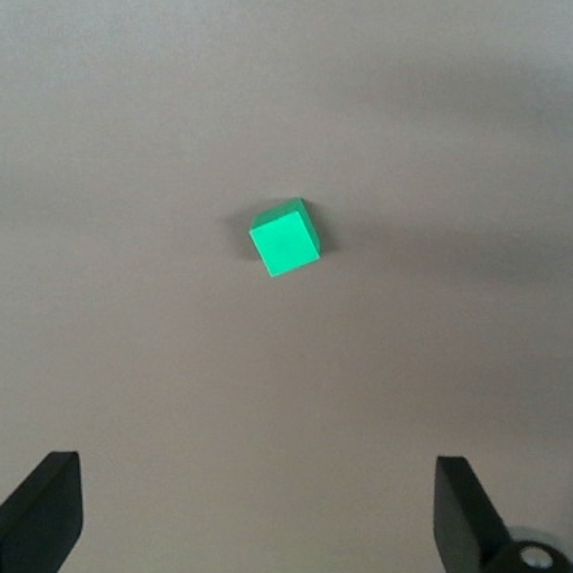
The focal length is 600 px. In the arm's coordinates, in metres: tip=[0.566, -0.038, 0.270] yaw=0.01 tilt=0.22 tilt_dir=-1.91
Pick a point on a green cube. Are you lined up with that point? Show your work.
Green cube: pixel (286, 238)
Going straight down, the gripper lands at: (307, 259)
Error right in the picture ≈ -0.013 m
Error up in the picture ≈ 0.013 m
Picture right, in the arm's axes = (cos(yaw), sin(yaw)) = (cos(0.01), sin(0.01)) = (1.000, 0.010)
Picture up, in the arm's axes = (-sin(yaw), cos(yaw)) = (-0.010, 1.000)
Move = error right × picture right + error up × picture up = -0.013 × (1.000, 0.010) + 0.013 × (-0.010, 1.000) = (-0.013, 0.013) m
New position = tip + move = (0.566, -0.038) + (-0.013, 0.013) = (0.553, -0.025) m
Length of the move = √((-0.013)² + 0.013²) = 0.018 m
Lined up (within 0.02 m)? 0.018 < 0.02, so yes
